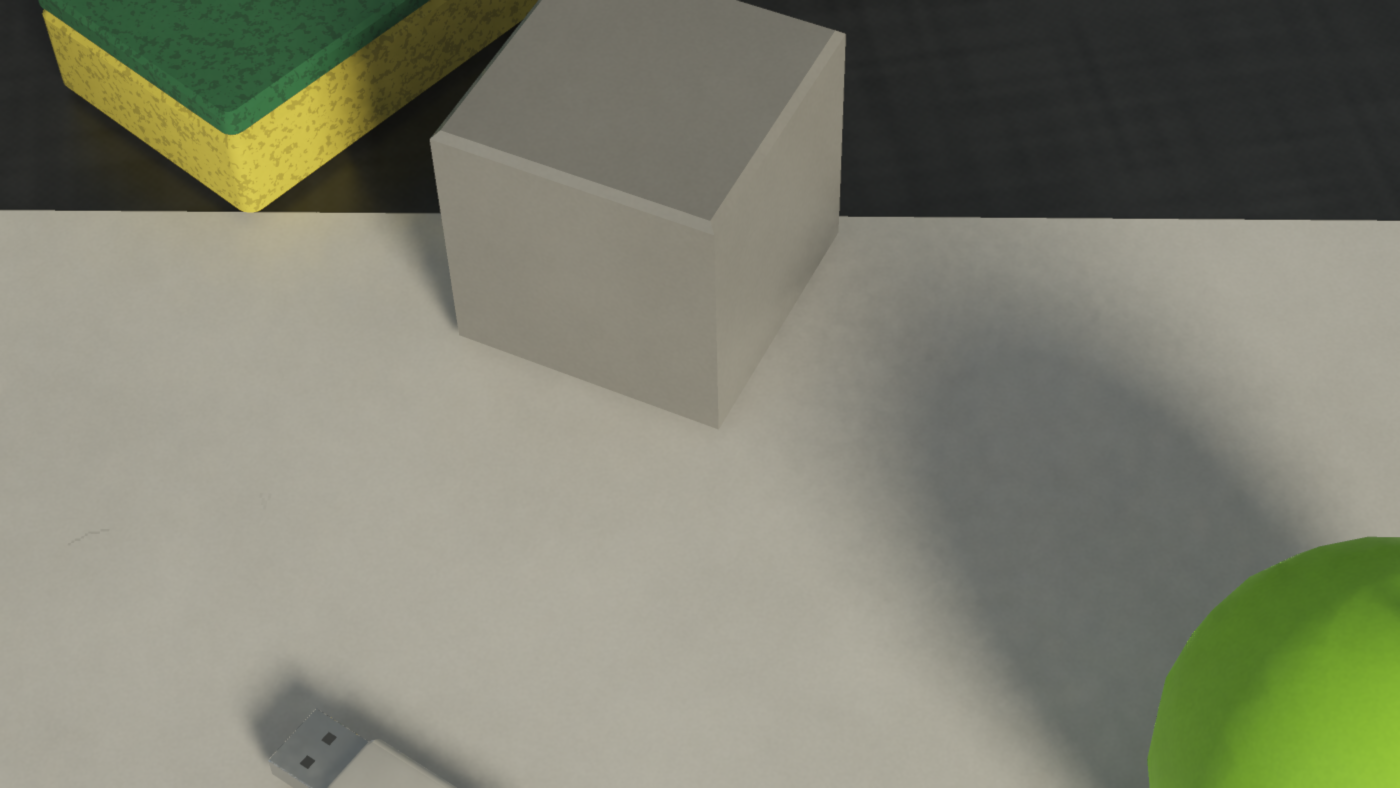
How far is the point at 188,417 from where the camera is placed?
43.4cm

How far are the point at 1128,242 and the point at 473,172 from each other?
0.132 metres

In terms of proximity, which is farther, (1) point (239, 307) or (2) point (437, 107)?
(2) point (437, 107)

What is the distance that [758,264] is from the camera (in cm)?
41.7

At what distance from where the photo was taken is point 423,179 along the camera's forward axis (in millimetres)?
472

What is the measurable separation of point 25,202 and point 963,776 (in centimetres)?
22.1

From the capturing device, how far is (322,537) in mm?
416

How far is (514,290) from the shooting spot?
0.425m

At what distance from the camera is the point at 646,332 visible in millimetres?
416

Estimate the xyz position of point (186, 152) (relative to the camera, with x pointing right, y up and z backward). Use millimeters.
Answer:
(-101, 47, -466)

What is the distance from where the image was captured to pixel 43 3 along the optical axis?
470 millimetres

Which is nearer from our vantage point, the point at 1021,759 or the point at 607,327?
the point at 1021,759

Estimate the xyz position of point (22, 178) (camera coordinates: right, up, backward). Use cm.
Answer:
(-13.6, 4.3, -47.5)

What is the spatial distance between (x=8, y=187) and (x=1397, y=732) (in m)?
0.293

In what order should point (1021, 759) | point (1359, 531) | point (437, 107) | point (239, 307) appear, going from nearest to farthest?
point (1021, 759) < point (1359, 531) < point (239, 307) < point (437, 107)

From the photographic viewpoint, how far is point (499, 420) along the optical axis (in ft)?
1.418

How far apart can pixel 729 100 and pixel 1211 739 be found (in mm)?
142

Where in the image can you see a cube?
[644,192]
